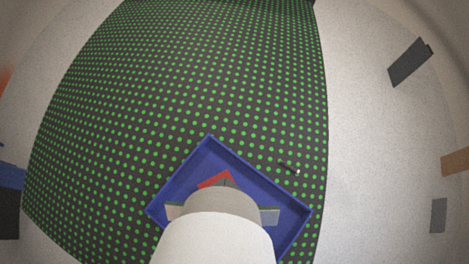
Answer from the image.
<question>Can you tell me the distance from the gripper's fingers to the point at (292, 214) in cm? No need to be exact. Say it as you would aloud.</question>
<answer>nineteen centimetres</answer>
<question>How much further along its pointing direction must the tool tip go to reach the level of the tray near (245, 178) in cm? No need to be exact. Say it as you would aloud.</question>
<answer>twelve centimetres</answer>
<question>What's the straight-line gap from fingertip to the point at (308, 170) in cm? No need to be exact. Say it as you would aloud.</question>
<answer>twenty-one centimetres</answer>
<question>What's the distance between the gripper's fingertips and the bolt near (290, 167) in cm? No need to be exact. Say it as you would aloud.</question>
<answer>eighteen centimetres</answer>
<question>Shift needed to aim at the point at (241, 132), excluding any forward motion in cm? No need to be exact. Say it as you would aloud.</question>
<answer>right: two centimetres; up: one centimetre</answer>
<question>Which way should the end effector shift to line up with the tray near (245, 178), left or right?</question>
<answer>right</answer>
